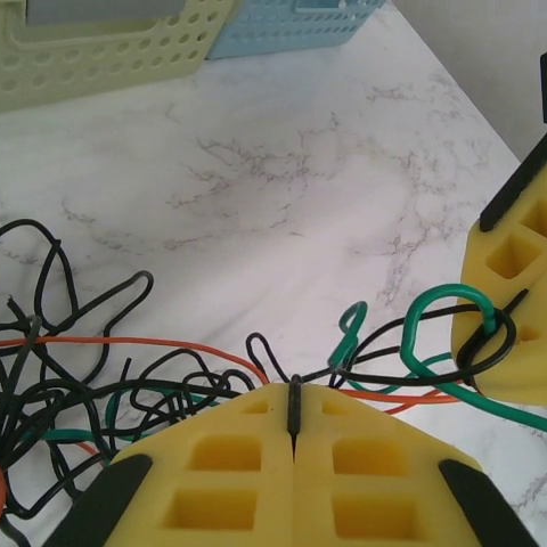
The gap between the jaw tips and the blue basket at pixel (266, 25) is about 12.1 inches.
